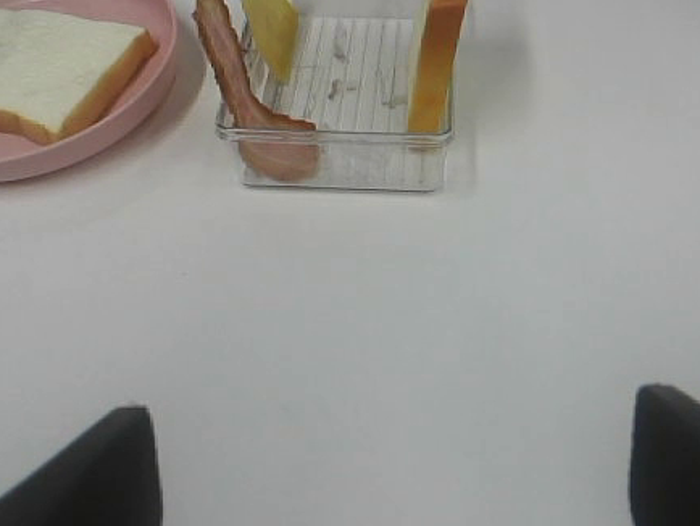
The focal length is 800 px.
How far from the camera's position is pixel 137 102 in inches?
19.50

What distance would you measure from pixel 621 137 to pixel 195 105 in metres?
0.274

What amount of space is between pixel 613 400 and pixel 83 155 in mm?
331

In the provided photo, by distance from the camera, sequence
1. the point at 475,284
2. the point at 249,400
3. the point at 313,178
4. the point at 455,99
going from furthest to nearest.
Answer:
the point at 455,99 > the point at 313,178 > the point at 475,284 > the point at 249,400

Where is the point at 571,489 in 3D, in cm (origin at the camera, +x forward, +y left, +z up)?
(35.8, -9.8, -10.0)

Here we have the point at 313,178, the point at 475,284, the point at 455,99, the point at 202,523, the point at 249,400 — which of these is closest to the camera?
the point at 202,523

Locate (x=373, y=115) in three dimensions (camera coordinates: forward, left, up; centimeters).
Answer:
(51.7, -1.5, 9.5)

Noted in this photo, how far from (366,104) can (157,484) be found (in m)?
0.427

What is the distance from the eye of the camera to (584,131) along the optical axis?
19.66 inches

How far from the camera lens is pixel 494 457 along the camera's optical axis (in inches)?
14.53

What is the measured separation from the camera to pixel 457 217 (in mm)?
461

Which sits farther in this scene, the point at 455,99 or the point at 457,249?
the point at 455,99

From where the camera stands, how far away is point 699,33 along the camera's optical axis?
554mm

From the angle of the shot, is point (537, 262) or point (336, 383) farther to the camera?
point (537, 262)

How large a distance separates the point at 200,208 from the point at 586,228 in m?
0.222

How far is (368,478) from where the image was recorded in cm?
36.6

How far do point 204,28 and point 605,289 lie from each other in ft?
0.844

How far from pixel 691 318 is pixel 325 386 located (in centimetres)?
19.0

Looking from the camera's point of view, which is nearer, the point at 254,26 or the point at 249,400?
the point at 249,400

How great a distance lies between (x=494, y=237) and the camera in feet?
1.474

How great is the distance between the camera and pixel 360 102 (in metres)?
0.525

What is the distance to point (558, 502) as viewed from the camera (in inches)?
13.96

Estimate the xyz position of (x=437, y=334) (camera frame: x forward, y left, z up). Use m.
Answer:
(0.412, -0.045, -0.037)
